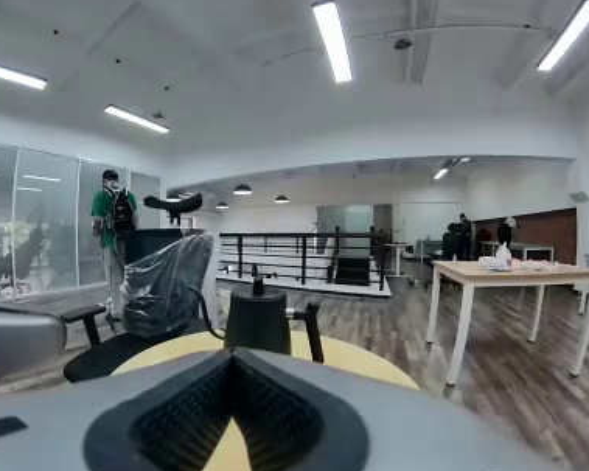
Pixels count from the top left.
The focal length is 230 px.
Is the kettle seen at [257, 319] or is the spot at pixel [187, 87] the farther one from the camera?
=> the spot at pixel [187, 87]
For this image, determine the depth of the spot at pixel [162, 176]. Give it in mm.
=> 5034 mm
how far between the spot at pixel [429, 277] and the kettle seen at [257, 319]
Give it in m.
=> 5.307 m
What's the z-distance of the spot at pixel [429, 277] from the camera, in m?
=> 4.790 m
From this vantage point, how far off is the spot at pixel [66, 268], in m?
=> 2.797 m
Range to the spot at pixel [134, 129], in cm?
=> 409.7 cm
